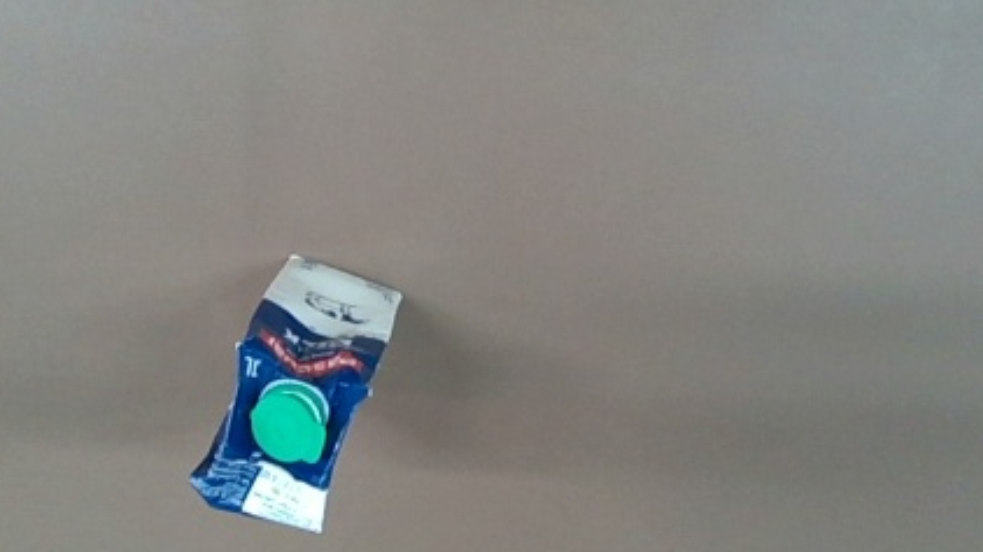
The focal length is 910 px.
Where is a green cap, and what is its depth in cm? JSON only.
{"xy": [292, 411], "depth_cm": 38.3}
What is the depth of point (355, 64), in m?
0.54
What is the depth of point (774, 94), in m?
0.54
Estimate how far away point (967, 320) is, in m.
0.56
